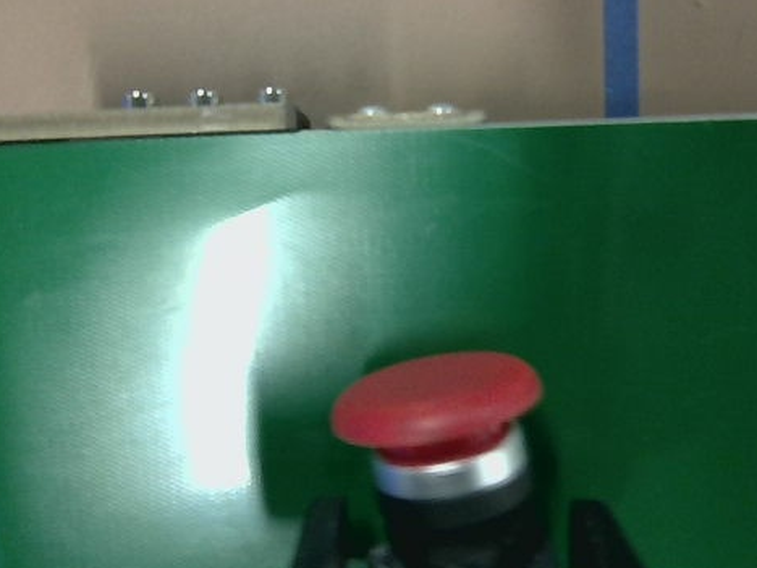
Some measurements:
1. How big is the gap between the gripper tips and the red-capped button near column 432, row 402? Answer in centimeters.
4.4 centimeters
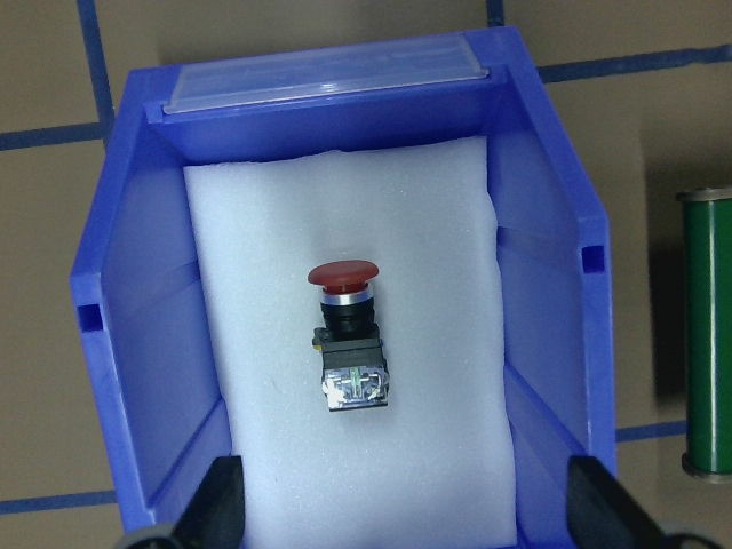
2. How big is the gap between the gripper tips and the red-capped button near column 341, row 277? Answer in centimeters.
12.8 centimeters
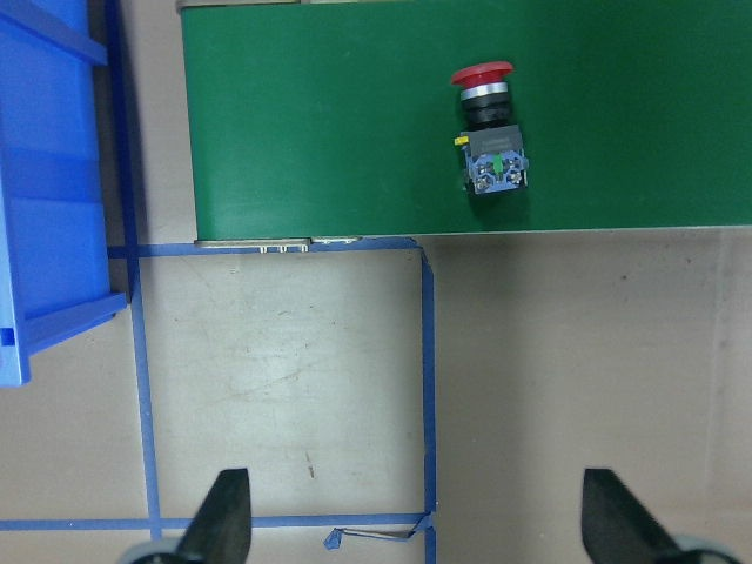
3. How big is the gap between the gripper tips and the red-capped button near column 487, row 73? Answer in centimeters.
27.3 centimeters
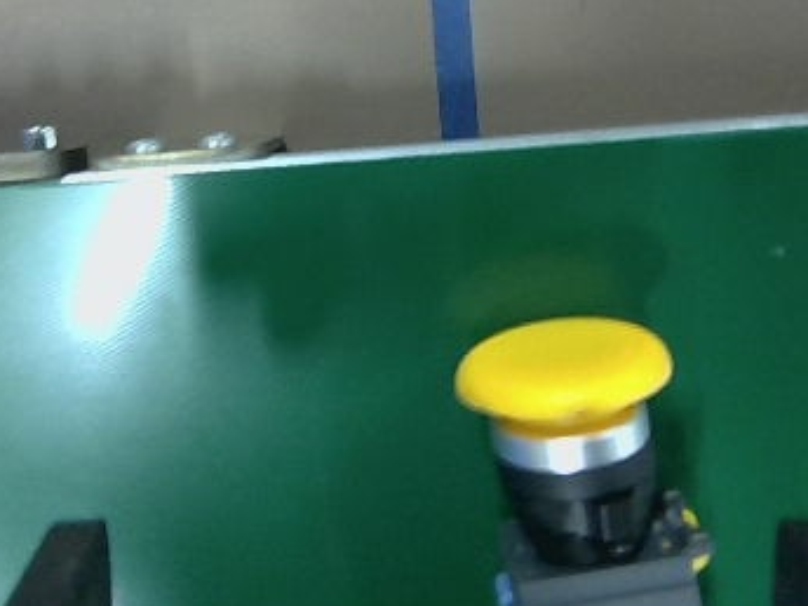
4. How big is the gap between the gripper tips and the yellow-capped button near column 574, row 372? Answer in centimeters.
5.7 centimeters
